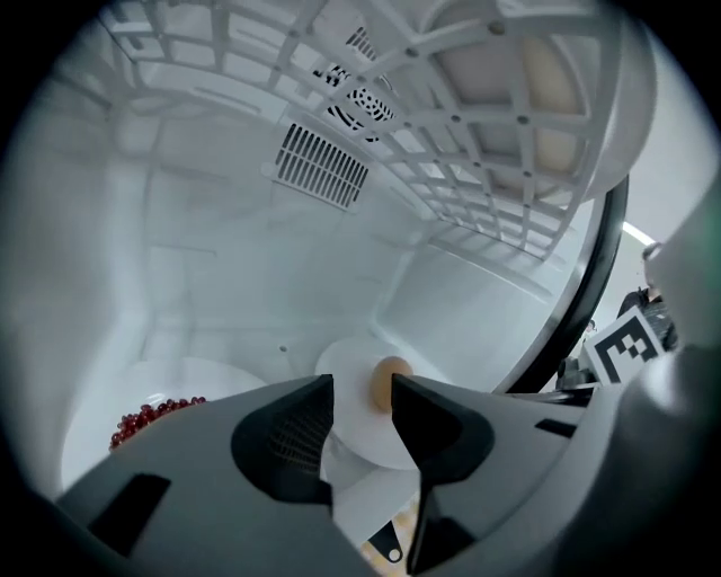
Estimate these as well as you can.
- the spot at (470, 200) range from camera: 12.8 centimetres
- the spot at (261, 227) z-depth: 13.2 centimetres
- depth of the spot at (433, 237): 24.0 centimetres
